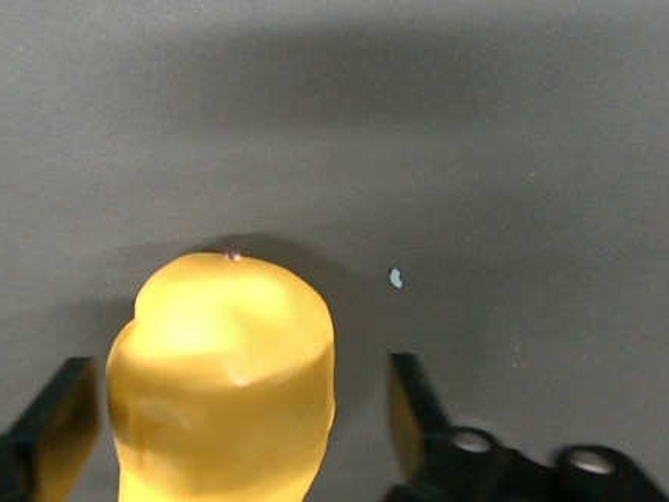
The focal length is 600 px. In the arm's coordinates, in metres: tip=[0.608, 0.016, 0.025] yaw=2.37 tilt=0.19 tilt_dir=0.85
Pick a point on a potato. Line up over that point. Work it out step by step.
Potato: at (224, 392)
Spot straight below the gripper: (244, 402)
Gap right in the image ≈ -0.003 m
Gap up in the image ≈ 0.023 m
Image right, in the arm's axes = (cos(yaw), sin(yaw)) = (cos(2.37), sin(2.37)) = (-0.717, 0.697)
Image up, in the arm's axes = (-sin(yaw), cos(yaw)) = (-0.697, -0.717)
Move = gap right × image right + gap up × image up = -0.003 × (-0.717, 0.697) + 0.023 × (-0.697, -0.717) = (-0.014, -0.019) m
Goal = tip + move = (0.608, 0.016) + (-0.014, -0.019) = (0.594, -0.003) m
Length of the move = √((-0.014)² + (-0.019)²) = 0.024 m
Lined up to begin with (within 0.02 m)? 0.024 ≥ 0.02, so no
